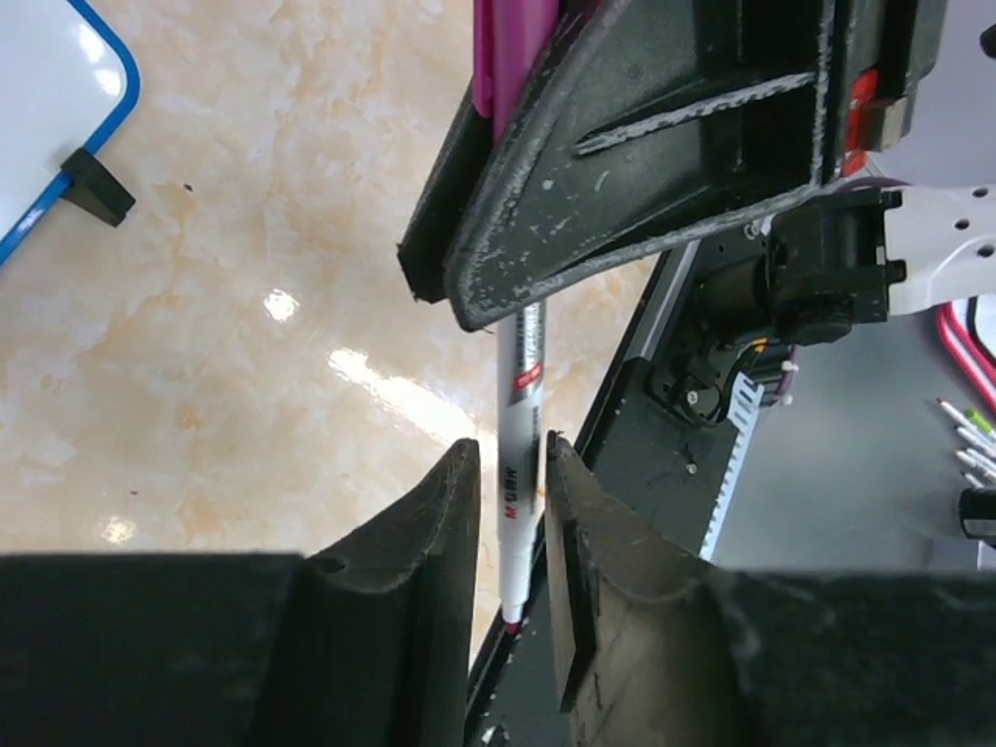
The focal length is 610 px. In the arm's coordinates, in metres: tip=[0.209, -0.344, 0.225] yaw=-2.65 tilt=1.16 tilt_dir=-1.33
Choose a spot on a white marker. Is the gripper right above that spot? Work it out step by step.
White marker: at (520, 333)
Where the gripper would land: (509, 452)
Gap right in the picture ≈ -0.011 m
Gap up in the picture ≈ 0.023 m
Picture right, in the arm's axes = (cos(yaw), sin(yaw)) = (cos(-2.65), sin(-2.65)) = (-0.882, -0.472)
Picture up, in the arm's axes = (-sin(yaw), cos(yaw)) = (0.472, -0.882)
Move = gap right × picture right + gap up × picture up = -0.011 × (-0.882, -0.472) + 0.023 × (0.472, -0.882) = (0.021, -0.015) m
Target = tip + move = (0.209, -0.344) + (0.021, -0.015) = (0.230, -0.359) m
Distance to move = √(0.021² + (-0.015)²) = 0.026 m
Lined up (within 0.02 m)? 0.026 ≥ 0.02, so no
